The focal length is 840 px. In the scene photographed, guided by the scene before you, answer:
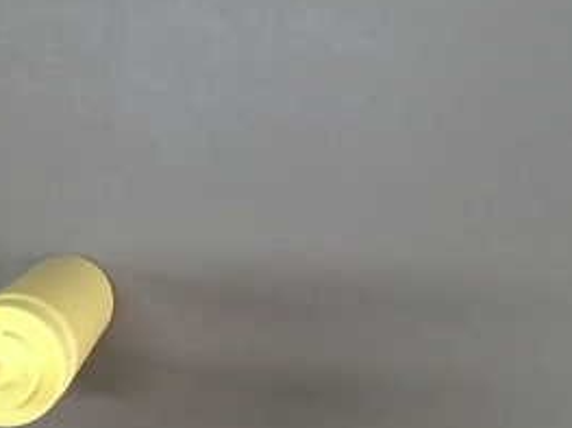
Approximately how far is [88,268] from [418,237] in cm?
22.0

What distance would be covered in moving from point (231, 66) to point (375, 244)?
153 millimetres

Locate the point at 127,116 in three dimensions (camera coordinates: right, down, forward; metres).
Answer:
(-0.107, -0.066, 0.554)

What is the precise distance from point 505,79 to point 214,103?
0.633 ft

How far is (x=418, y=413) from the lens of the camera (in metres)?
0.588

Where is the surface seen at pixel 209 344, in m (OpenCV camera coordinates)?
(-0.053, 0.088, 0.573)

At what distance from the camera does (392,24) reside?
0.563 m

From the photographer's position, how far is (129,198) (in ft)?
1.835

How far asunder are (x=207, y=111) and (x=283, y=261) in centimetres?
11.3

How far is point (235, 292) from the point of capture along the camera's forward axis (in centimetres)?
57.1

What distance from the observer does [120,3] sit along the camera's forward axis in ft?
1.794

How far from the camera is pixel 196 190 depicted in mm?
562

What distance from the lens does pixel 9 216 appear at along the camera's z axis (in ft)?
1.818

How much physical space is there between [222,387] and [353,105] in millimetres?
210

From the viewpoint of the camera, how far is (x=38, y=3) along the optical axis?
21.35 inches

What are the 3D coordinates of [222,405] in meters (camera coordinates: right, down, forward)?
(-0.044, 0.130, 0.578)

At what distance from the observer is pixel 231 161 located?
56.2 cm

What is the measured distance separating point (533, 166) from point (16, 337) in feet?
1.174
